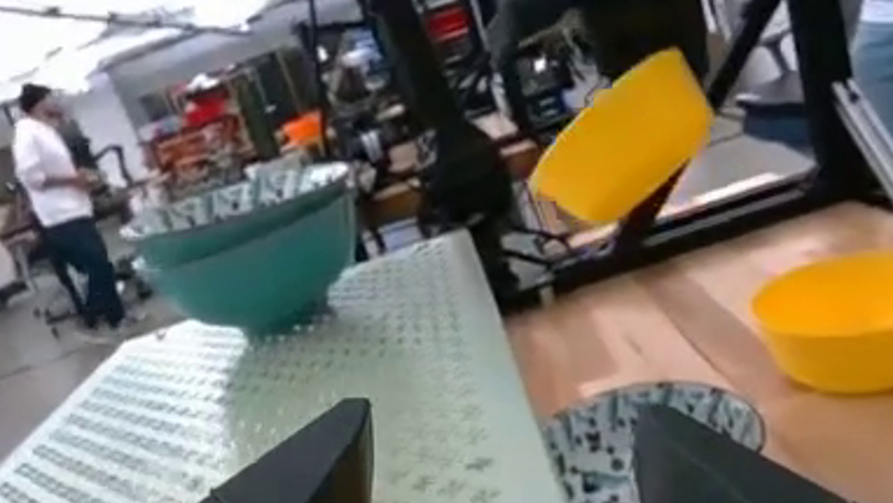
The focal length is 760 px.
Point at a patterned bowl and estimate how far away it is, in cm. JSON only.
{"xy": [181, 232], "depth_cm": 35.6}
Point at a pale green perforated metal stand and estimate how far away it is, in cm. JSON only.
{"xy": [202, 394], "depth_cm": 34.0}
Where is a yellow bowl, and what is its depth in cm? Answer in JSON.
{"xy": [847, 347], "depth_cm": 42.6}
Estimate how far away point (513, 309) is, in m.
0.783
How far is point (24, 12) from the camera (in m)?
4.252
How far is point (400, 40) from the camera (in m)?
0.698
